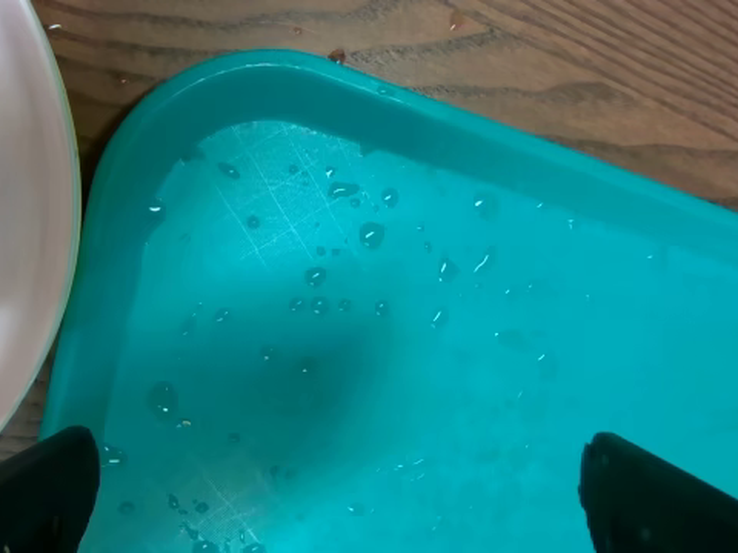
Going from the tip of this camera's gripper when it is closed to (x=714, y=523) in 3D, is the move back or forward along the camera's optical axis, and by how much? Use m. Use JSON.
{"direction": "back", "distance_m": 0.029}

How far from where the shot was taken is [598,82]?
0.186 meters

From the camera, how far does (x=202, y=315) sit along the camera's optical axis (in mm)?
145

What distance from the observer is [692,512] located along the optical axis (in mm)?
69

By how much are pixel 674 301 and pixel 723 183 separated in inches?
2.14

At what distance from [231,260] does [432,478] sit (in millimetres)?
110

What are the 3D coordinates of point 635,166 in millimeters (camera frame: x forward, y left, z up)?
(200, -104, 43)

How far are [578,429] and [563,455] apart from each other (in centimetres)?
1.3

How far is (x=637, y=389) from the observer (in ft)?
0.721

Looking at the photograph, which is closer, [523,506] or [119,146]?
[119,146]

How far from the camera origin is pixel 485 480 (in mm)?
195

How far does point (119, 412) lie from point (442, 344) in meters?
0.106

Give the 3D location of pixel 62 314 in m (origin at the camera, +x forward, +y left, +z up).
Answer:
(0.117, 0.075, -0.009)

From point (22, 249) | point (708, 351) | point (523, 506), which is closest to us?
point (22, 249)

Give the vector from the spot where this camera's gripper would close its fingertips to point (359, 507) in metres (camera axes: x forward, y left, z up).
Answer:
(0.080, -0.003, -0.048)

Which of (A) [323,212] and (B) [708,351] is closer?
(A) [323,212]

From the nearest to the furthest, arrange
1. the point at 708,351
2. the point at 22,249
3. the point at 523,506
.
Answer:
the point at 22,249 → the point at 523,506 → the point at 708,351

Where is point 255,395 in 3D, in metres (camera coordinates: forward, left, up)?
(0.155, 0.036, -0.037)

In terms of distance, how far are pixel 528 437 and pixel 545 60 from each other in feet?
0.461

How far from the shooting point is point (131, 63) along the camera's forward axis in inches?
5.05

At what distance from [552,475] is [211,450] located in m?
0.139

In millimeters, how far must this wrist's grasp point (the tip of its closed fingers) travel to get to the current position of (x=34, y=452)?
51

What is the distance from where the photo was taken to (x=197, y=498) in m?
0.153

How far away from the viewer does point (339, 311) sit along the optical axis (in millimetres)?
161

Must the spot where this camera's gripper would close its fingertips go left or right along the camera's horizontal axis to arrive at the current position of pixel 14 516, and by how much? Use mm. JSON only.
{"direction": "left", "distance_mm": 45}

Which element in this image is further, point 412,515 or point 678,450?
point 678,450

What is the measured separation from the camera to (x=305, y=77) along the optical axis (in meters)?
0.134
